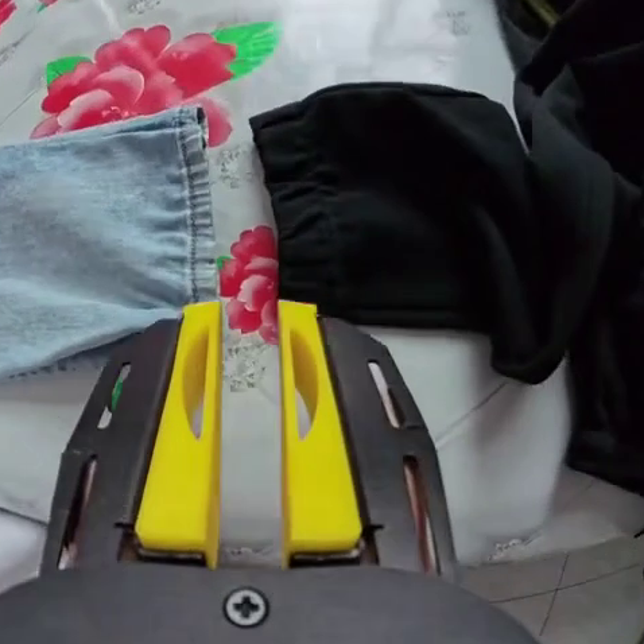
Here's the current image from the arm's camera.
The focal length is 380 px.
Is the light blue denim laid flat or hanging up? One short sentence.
The denim is laid flat.
Which has the lower depth value, the spot at pixel (225, 198) or the spot at pixel (551, 359)?
spot at pixel (551, 359)
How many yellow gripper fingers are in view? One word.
Two
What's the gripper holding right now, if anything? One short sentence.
It isn't holding anything.
In this picture, how far from the camera is the spot at pixel (130, 291) in cm? A rough figure will do.
22
Estimate the distance from the camera to the black folded garment at (406, 208). (Unit: cm) A rough figure will do.
22
